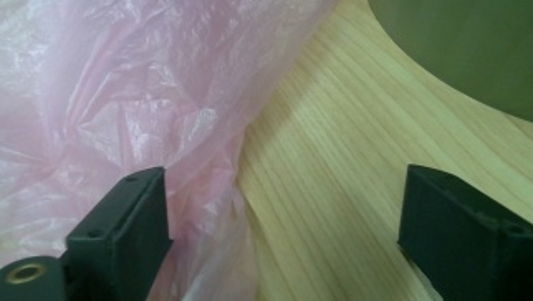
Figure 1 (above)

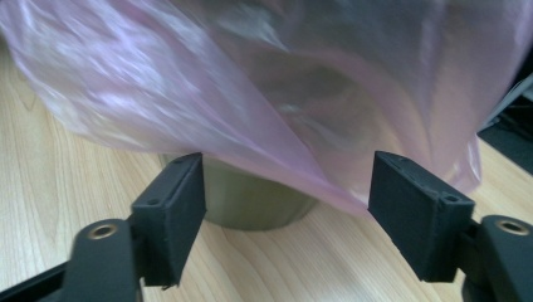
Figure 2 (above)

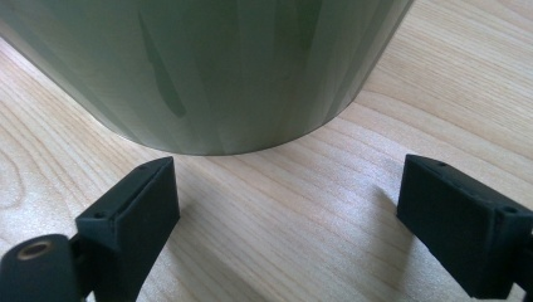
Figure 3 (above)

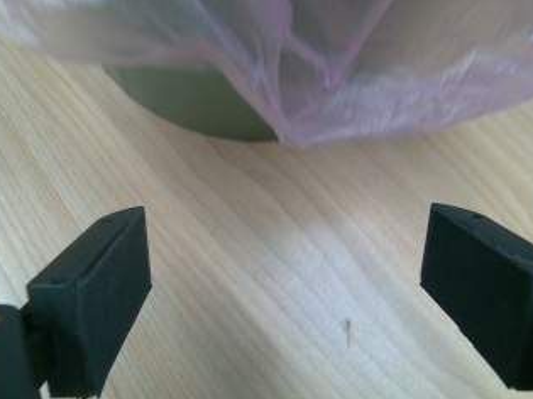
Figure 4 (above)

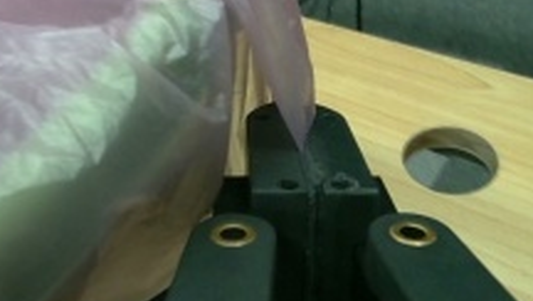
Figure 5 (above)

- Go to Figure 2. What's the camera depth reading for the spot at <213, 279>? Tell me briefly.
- I'd estimate 0.193 metres.
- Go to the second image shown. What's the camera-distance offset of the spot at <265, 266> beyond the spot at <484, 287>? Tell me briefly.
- 0.144 metres behind.
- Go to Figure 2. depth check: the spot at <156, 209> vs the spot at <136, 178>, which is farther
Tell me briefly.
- The spot at <136, 178> is the farther one.
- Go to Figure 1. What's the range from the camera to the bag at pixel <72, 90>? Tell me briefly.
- I'd say 0.116 metres.
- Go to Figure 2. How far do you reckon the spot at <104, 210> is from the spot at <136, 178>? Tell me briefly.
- Somewhere around 0.035 metres.
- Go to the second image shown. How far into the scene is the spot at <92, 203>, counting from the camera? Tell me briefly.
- Estimated at 0.211 metres.
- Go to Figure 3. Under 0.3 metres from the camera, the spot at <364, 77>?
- Yes
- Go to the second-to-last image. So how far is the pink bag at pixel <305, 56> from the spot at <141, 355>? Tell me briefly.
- approx 0.117 metres
